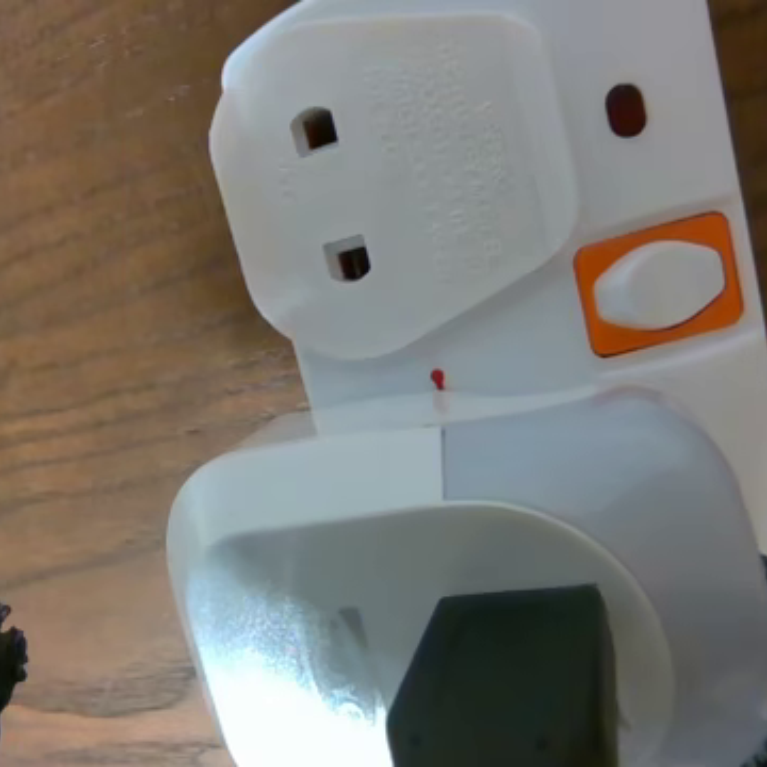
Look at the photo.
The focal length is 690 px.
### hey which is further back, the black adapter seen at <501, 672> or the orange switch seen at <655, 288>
The orange switch, by depth.

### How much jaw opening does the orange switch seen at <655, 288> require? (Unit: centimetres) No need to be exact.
I'd say 2 centimetres.

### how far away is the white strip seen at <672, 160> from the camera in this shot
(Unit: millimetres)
Maybe 90 millimetres.

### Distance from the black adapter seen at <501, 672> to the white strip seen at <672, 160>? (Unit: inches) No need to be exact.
3 inches

